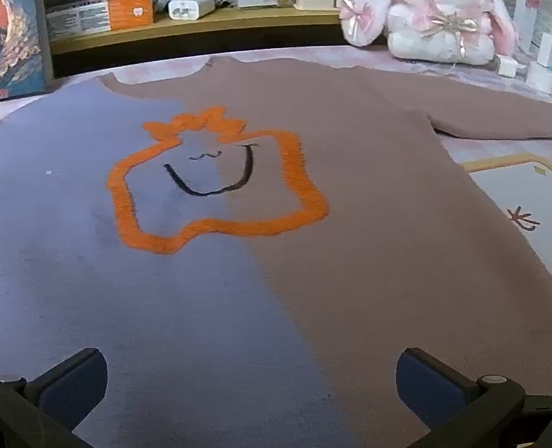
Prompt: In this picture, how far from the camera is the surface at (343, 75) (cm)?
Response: 45.6

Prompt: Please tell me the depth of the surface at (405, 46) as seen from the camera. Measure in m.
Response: 0.525

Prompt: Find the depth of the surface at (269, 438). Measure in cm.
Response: 16.1

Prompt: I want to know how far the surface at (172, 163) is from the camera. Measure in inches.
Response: 12.1

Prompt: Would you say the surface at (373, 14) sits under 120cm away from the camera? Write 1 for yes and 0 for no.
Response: 1

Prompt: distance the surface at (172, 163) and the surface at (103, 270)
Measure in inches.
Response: 4.0

